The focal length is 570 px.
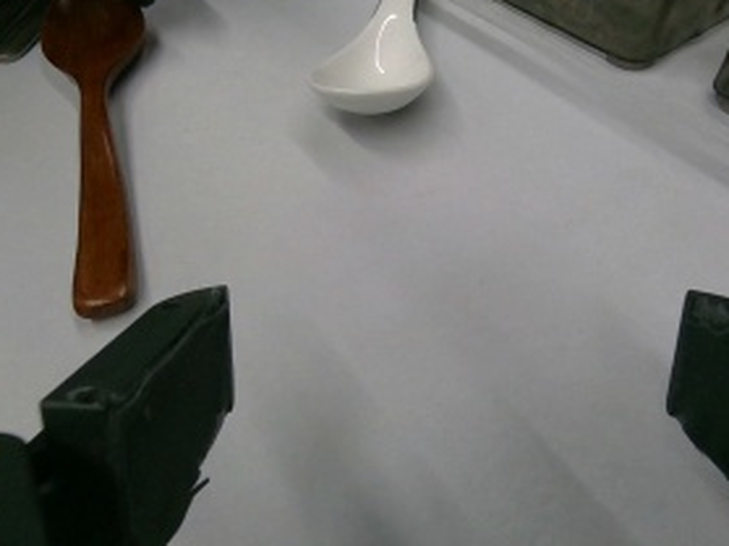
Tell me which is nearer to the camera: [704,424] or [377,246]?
[704,424]

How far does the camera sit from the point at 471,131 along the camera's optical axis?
0.194 meters

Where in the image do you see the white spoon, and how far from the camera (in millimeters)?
(377, 66), 204 millimeters

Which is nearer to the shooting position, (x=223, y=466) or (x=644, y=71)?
(x=223, y=466)

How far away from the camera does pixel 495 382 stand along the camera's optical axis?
13.4 cm

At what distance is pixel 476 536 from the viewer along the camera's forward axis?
0.372 feet

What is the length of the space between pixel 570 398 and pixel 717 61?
15.6cm

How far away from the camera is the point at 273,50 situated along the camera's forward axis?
239 mm

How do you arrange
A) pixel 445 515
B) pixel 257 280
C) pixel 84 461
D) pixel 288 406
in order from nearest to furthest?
1. pixel 84 461
2. pixel 445 515
3. pixel 288 406
4. pixel 257 280

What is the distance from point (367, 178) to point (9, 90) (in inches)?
6.44

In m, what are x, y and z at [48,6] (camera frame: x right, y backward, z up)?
(-0.149, -0.275, 0.126)

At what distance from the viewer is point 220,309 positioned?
8.6 cm

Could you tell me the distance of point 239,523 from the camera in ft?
0.396

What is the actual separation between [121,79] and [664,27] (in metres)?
0.211

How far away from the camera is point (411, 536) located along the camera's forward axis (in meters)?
0.115

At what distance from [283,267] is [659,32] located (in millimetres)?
158

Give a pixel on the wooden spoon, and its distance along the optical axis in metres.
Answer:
(103,158), 0.195 metres

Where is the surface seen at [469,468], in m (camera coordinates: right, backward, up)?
(0.023, -0.122, -0.043)

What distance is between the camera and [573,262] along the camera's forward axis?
15.4 cm
